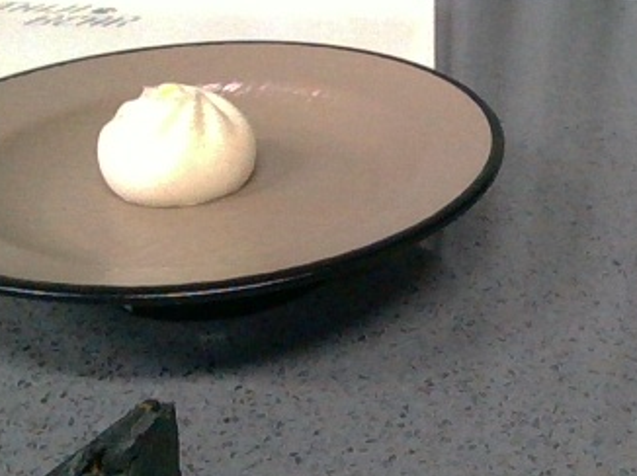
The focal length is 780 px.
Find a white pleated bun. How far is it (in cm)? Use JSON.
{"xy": [176, 147], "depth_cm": 27.3}
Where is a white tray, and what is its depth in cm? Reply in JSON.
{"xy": [42, 24], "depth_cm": 58.8}
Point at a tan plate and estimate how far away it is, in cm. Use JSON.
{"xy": [354, 147], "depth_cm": 32.9}
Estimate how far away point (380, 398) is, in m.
0.232
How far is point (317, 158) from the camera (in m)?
0.323
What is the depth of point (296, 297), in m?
0.276
